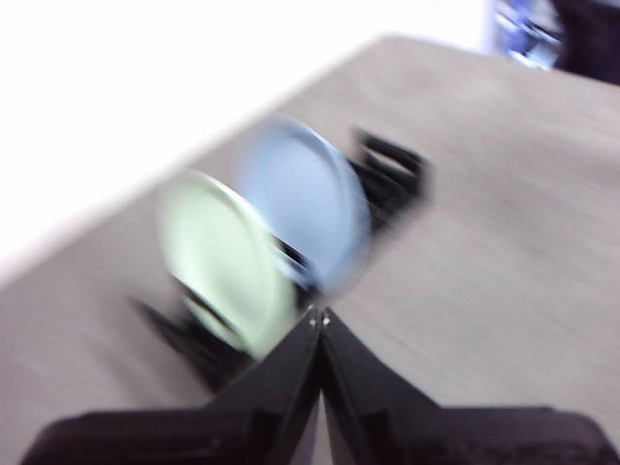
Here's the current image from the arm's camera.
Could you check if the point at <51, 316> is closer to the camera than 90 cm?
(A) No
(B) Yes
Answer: (B) Yes
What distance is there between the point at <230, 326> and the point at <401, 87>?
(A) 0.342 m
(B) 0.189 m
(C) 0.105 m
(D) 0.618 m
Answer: (D) 0.618 m
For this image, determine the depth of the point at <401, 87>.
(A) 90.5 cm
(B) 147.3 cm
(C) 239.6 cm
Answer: (A) 90.5 cm
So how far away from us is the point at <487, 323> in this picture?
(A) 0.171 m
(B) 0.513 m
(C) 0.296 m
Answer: (B) 0.513 m
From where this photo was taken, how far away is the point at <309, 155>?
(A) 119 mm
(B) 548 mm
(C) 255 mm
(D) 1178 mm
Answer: (B) 548 mm
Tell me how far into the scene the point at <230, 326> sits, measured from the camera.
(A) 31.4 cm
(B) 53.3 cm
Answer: (B) 53.3 cm
